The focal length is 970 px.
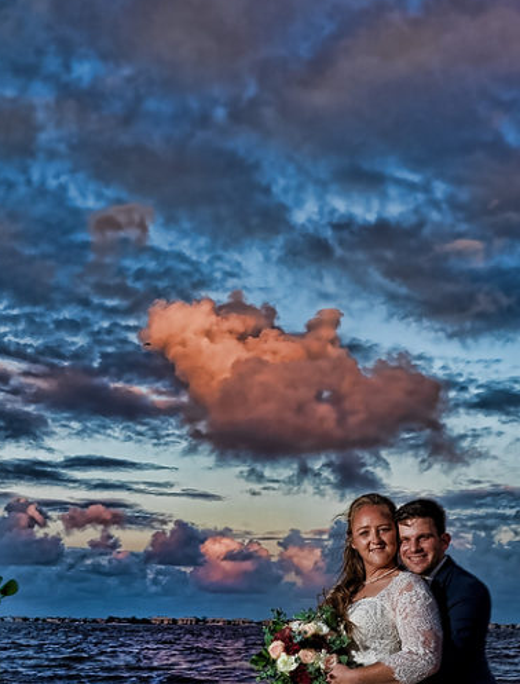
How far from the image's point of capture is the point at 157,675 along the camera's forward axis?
42.4m

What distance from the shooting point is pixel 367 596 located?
5110mm

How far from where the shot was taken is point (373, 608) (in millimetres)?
4983

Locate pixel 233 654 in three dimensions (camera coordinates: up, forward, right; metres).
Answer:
(-19.29, 57.96, -1.68)

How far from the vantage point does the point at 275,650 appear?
192 inches

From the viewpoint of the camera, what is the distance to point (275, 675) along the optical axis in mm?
4909

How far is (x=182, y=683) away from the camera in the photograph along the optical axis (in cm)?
3846

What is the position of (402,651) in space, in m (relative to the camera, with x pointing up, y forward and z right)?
(-1.60, 4.81, 0.73)

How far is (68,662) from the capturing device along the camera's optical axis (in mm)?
50576

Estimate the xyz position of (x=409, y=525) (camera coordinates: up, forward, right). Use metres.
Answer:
(-1.03, 5.32, 0.84)

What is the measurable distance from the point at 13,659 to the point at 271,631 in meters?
51.0

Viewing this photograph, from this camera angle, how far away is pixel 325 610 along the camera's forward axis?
512 centimetres

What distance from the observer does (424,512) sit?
17.6 feet
